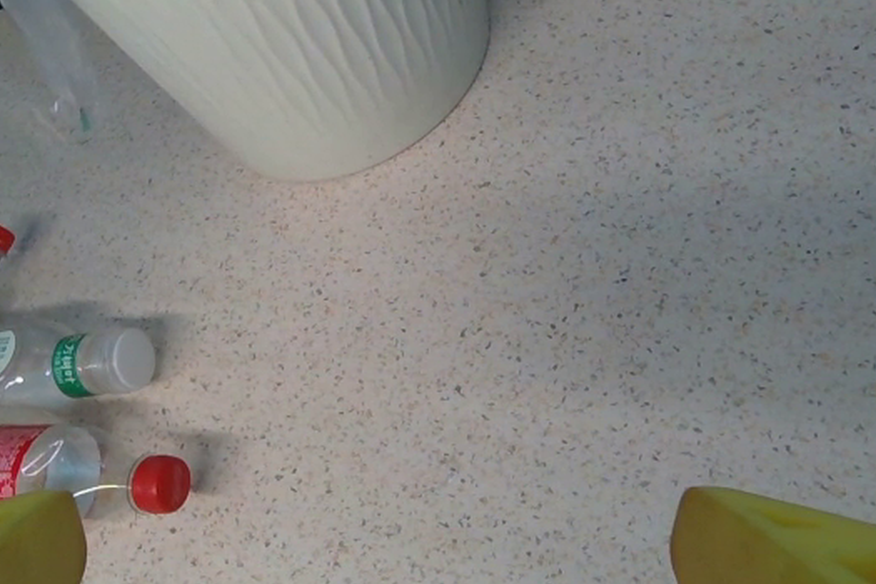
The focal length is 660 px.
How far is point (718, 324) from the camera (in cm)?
30.9
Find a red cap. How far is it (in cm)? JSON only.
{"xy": [161, 474], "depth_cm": 34.0}
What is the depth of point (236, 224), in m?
0.461
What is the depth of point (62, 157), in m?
0.582
